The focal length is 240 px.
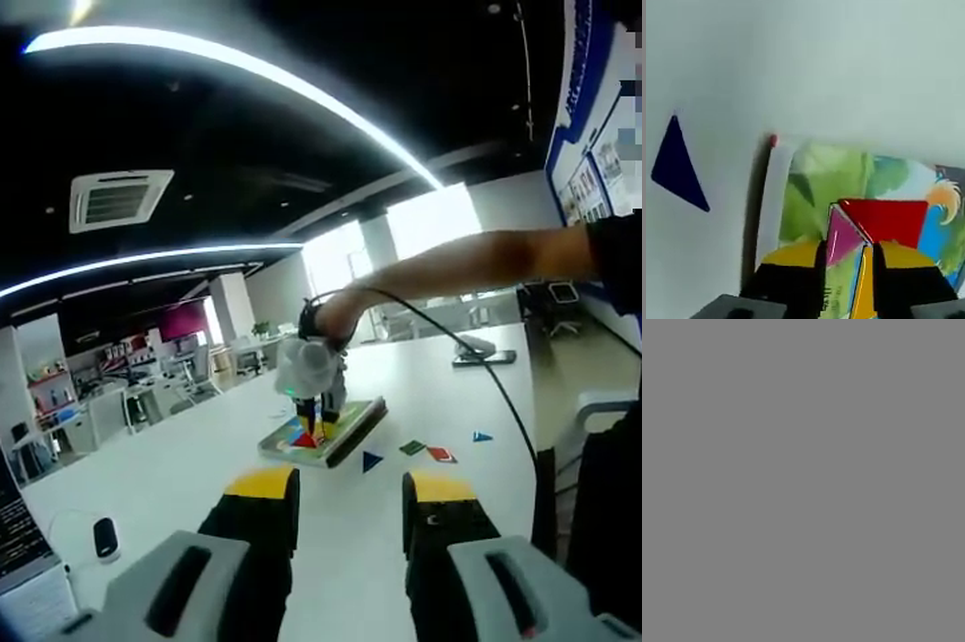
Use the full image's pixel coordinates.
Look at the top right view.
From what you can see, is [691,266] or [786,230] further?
[691,266]

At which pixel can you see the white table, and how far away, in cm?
(823, 6), 12.0 cm

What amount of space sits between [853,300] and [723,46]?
17.7 centimetres

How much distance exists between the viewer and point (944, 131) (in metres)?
0.152

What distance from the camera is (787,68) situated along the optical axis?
127mm

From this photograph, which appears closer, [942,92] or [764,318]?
[764,318]

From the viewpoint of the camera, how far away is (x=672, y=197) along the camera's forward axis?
0.435 ft

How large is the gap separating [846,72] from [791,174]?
0.222 ft

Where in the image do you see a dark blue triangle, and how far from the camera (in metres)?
(677, 167), 0.129 metres

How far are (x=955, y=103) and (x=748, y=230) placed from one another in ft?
0.557

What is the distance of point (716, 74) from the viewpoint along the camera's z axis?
122 millimetres

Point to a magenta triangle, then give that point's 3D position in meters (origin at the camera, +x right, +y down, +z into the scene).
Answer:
(843,237), at (0.020, 0.044, 0.130)

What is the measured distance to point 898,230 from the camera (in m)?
0.136

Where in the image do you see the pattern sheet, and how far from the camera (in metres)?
(823, 181), 0.122 metres

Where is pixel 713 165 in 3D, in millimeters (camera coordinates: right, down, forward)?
(-54, 5, 133)

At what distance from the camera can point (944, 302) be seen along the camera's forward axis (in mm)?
60

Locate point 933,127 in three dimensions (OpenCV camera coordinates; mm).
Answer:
(89, -21, 149)

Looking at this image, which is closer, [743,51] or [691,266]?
[743,51]

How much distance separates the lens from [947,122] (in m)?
0.151

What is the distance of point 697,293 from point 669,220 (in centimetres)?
6.4

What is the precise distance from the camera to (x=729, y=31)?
0.383 ft
